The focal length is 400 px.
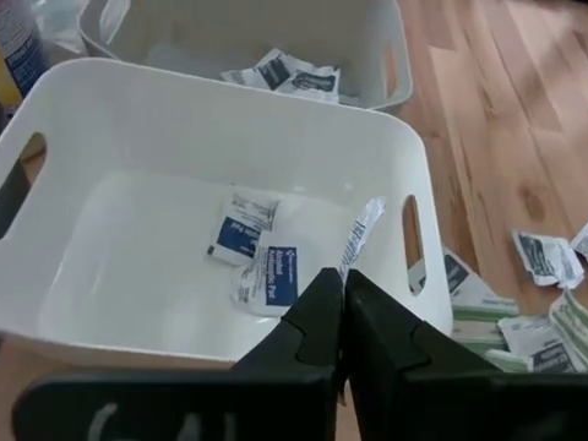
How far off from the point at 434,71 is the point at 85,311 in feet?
1.216

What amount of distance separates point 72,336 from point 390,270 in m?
0.166

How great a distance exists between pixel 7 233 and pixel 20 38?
110mm

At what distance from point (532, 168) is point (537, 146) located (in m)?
0.033

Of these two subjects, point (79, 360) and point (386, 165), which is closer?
point (79, 360)

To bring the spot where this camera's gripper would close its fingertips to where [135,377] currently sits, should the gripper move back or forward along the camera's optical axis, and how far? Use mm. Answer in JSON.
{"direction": "back", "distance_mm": 74}

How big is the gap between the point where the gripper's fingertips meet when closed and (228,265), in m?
0.132

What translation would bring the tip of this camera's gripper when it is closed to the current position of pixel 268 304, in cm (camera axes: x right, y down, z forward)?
(-2.8, 2.7, 11.4)

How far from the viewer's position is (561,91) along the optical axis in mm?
422

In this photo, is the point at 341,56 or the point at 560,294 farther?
the point at 341,56

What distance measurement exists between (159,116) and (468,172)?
0.796 ft

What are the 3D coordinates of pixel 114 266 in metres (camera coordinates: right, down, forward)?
(-0.099, 0.026, 0.223)

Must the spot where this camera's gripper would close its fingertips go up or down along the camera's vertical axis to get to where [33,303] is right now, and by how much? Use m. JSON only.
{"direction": "down", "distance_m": 0.020}

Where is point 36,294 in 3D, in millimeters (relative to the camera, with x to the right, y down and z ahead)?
(-126, 36, 196)

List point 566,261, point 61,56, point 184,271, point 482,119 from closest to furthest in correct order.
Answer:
1. point 184,271
2. point 61,56
3. point 566,261
4. point 482,119

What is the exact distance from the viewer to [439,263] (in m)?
0.172

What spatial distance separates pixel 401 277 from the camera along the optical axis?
0.656 ft

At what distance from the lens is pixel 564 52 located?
47.2 cm

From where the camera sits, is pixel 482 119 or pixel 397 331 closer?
pixel 397 331

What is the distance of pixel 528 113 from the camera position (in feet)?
1.271

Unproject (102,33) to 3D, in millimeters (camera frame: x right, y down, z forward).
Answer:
(-115, -113, 243)

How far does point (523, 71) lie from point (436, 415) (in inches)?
19.14

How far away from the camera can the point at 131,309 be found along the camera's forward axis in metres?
0.211

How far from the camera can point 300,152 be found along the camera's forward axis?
24.2 centimetres

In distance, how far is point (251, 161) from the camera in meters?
0.250

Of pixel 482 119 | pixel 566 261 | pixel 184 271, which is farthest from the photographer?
pixel 482 119

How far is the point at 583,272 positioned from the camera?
286 millimetres
